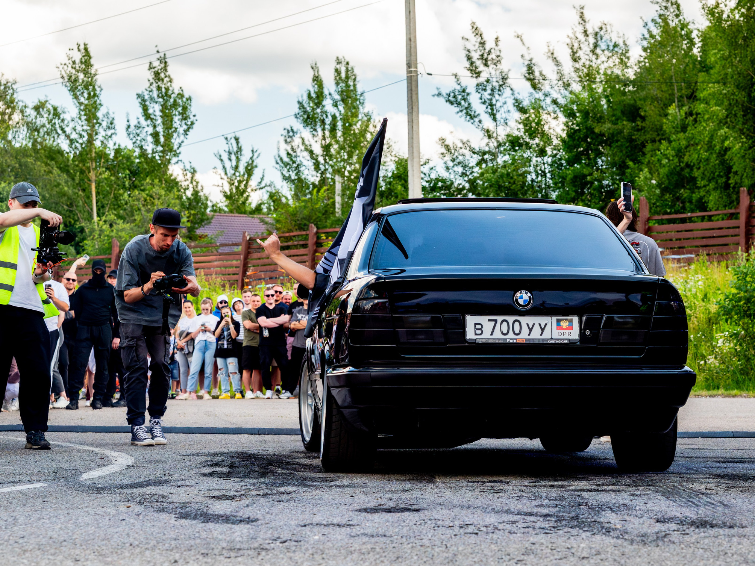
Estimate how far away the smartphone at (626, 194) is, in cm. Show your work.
Edges: (626, 181), (628, 211)
Actual size parallel to the image plane ≈ 16.2 cm
Size in pixels = sqrt((628 - 626)^2 + (211 - 181)^2) = 30 px
Focal length ≈ 2270 px
Depth = focal length * actual size / size in pixels = 2270 * 16.2 / 30 = 1225.8 cm
